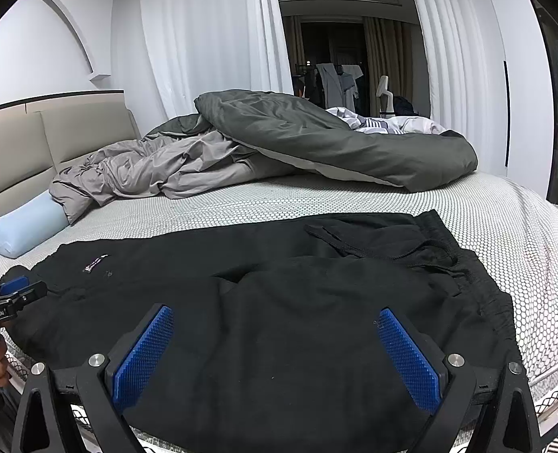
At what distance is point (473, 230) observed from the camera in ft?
1.281

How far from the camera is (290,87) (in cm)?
170.1

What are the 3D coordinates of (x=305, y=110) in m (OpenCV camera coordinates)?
(0.108, -0.465, 0.896)

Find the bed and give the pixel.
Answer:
(506, 218)

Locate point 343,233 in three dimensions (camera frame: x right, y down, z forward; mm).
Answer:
(108, 12, 398)

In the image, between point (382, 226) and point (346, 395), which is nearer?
point (346, 395)

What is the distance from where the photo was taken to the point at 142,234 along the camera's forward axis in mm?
572

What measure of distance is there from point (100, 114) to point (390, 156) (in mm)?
2019

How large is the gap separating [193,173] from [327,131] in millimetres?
479

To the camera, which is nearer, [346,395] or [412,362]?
[412,362]

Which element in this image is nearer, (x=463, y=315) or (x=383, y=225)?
(x=463, y=315)

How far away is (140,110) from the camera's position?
5.812 ft

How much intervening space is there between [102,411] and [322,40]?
4585 mm

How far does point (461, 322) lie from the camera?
0.537 feet

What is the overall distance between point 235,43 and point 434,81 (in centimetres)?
161.3

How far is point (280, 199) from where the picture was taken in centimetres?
65.7

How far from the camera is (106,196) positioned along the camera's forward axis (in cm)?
89.3

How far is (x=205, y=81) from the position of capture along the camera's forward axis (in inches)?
65.24
